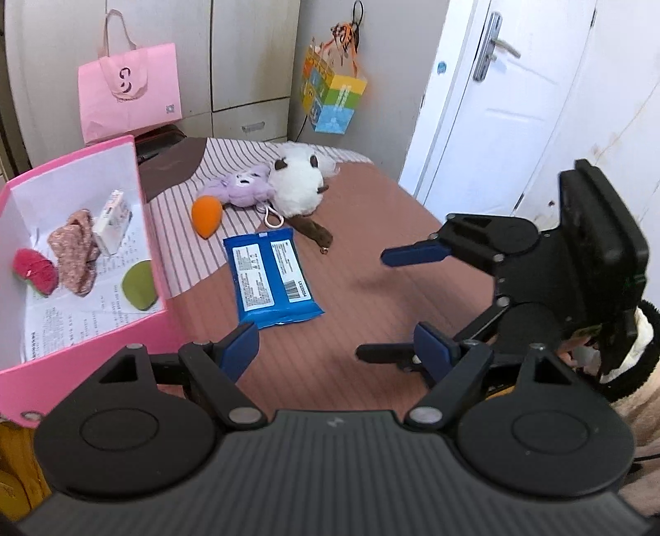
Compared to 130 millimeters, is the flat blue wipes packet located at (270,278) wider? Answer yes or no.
No.
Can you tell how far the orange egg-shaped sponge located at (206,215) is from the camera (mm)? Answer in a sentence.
Along the camera's viewing axis, the orange egg-shaped sponge located at (206,215) is 345 millimeters out.
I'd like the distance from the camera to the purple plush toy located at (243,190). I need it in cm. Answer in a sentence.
The purple plush toy located at (243,190) has a depth from the camera of 37.9 centimeters.
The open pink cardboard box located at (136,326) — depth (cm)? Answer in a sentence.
The open pink cardboard box located at (136,326) lies at roughly 15.3 centimeters from the camera.
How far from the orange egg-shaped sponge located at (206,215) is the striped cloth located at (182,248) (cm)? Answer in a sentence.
Taking depth into account, the striped cloth located at (182,248) and the orange egg-shaped sponge located at (206,215) are 5.0 centimeters apart.
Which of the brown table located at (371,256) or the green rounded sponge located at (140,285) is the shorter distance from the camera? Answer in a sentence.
Between the green rounded sponge located at (140,285) and the brown table located at (371,256), the nearer to the camera turns out to be the green rounded sponge.
